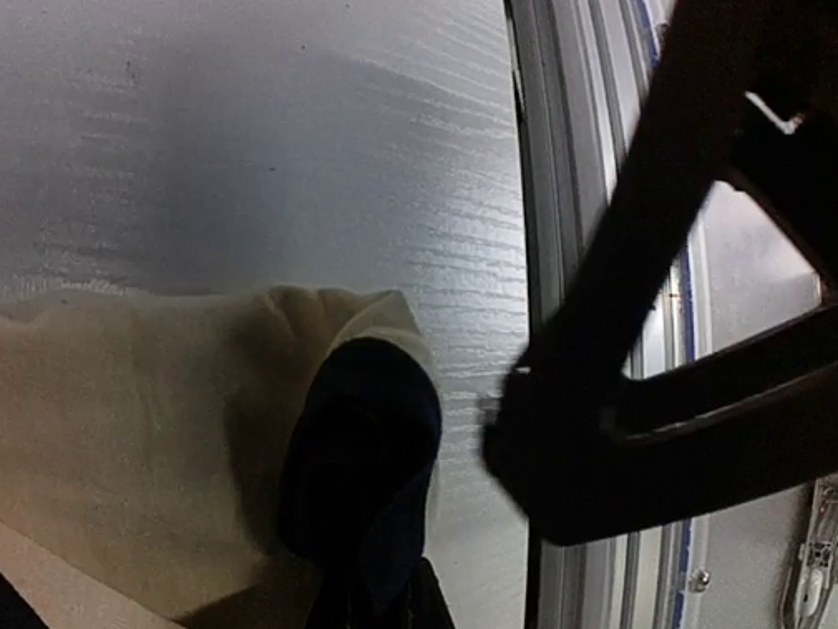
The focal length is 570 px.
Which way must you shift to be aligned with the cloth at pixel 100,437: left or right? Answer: From what I can see, left.
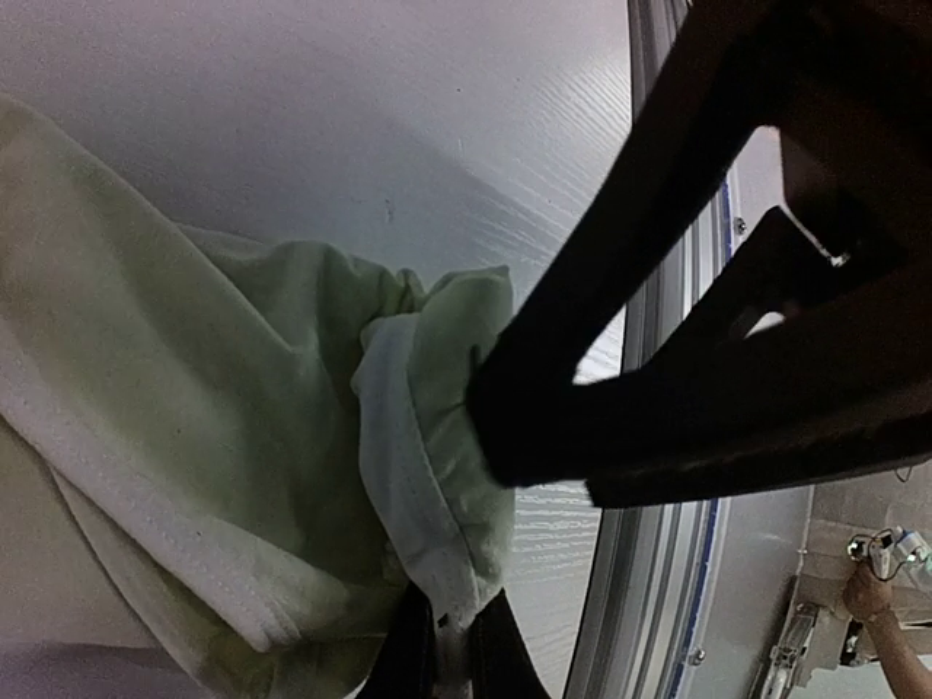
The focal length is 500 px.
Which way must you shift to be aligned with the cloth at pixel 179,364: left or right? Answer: From what I can see, left.
